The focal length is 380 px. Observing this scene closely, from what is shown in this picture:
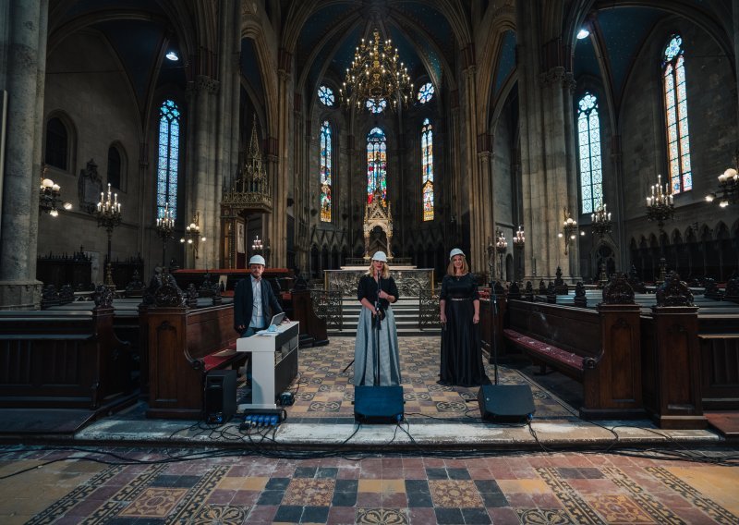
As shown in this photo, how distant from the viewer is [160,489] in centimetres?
288

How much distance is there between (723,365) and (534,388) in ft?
6.92

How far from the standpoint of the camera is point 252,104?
24.2m

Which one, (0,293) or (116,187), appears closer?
(0,293)

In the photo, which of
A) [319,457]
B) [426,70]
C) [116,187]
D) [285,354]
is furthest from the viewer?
[426,70]

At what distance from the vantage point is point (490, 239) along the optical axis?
2128 centimetres

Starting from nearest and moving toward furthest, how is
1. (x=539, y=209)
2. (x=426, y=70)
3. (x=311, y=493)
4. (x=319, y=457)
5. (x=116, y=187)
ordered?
(x=311, y=493), (x=319, y=457), (x=539, y=209), (x=116, y=187), (x=426, y=70)

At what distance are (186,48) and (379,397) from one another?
1669 cm

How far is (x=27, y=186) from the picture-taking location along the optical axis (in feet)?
21.2

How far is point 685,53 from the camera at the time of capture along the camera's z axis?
18.1 meters

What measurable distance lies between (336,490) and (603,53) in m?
26.4

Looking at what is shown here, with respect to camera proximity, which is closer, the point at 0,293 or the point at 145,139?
the point at 0,293

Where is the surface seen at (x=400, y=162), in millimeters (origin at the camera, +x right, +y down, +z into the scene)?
(2543, -8237, 30844)

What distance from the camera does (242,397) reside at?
5109 mm

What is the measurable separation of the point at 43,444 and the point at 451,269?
506 centimetres

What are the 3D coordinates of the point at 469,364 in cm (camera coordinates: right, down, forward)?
(145, 148, 545)

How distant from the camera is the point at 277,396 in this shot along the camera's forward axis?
473 centimetres

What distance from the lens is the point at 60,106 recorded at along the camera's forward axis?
54.6 ft

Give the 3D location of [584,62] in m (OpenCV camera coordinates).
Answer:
(13.34, -12.42, 23.31)

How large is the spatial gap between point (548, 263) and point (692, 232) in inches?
380

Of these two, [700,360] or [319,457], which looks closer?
[319,457]

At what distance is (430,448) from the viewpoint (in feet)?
11.5

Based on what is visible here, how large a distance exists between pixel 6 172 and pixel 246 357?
16.6 ft
